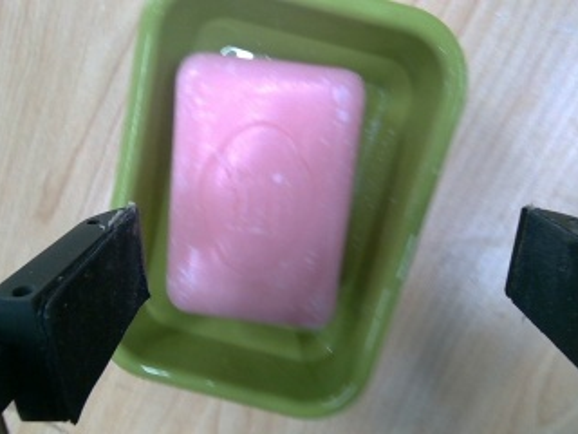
### To reach the green plastic dish at (291, 371), which vertical direction in the picture must the pink soap bar travel?
down

### In the robot's view, is the pink soap bar wider than 3 cm?
Yes.

